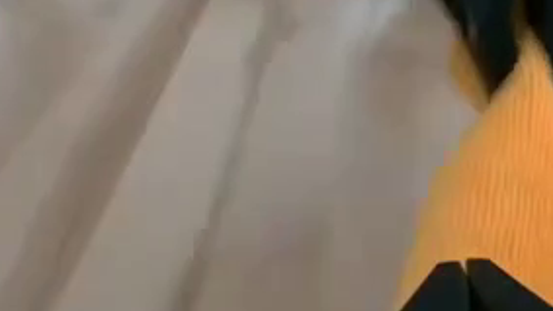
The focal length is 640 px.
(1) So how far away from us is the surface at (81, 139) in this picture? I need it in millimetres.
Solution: 317 mm.
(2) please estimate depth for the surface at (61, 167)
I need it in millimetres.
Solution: 301 mm.
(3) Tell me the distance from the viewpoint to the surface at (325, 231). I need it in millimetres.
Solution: 292 mm.
